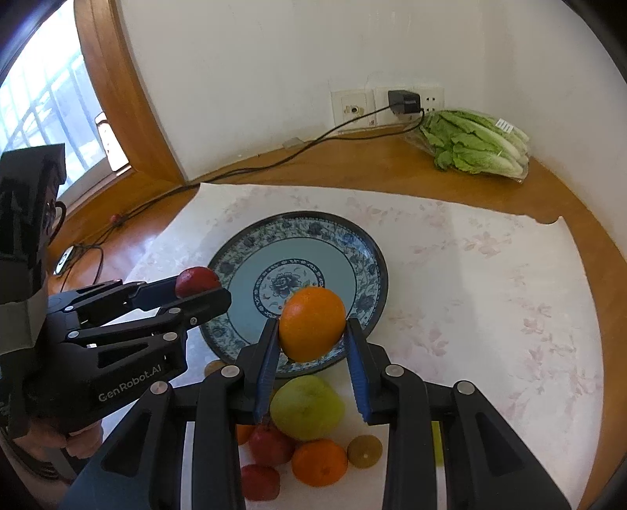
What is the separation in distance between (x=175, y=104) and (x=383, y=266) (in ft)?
1.460

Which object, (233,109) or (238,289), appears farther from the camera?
(233,109)

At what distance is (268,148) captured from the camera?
443 millimetres

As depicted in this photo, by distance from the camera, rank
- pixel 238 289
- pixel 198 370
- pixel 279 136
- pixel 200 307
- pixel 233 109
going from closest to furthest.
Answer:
pixel 200 307 → pixel 198 370 → pixel 238 289 → pixel 233 109 → pixel 279 136

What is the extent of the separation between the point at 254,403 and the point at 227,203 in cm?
32.5

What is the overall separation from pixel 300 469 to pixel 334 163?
0.392 m

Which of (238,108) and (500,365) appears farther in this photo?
(238,108)

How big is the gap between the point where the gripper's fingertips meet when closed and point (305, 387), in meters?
0.037

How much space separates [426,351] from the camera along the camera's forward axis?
166 millimetres

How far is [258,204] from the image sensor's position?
32.7 cm

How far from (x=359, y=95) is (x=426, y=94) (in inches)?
6.25

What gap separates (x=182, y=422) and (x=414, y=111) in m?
0.503

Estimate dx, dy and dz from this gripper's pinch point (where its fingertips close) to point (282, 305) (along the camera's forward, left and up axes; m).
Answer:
(0.082, 0.028, 0.001)

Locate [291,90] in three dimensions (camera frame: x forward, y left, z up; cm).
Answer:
(36.4, 4.0, 32.0)

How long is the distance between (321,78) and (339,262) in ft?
1.195

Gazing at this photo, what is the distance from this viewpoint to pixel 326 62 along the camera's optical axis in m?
0.331

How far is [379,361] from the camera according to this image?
0.085 meters

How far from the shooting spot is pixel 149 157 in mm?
366

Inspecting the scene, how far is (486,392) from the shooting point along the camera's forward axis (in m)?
0.131

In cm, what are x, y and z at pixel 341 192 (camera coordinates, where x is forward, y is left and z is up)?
(31.4, -3.7, 9.7)

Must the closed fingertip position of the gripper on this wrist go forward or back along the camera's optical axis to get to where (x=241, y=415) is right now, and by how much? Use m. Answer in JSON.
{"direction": "back", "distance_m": 0.064}

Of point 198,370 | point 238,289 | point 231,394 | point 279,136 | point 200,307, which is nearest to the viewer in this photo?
point 231,394

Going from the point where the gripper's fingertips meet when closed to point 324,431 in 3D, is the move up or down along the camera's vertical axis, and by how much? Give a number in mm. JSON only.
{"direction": "down", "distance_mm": 63}

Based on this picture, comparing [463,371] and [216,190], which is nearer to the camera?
[463,371]

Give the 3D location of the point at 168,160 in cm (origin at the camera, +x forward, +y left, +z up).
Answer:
(38.9, 28.7, 20.7)

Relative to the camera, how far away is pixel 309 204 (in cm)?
31.0

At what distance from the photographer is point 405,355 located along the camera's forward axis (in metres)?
0.169
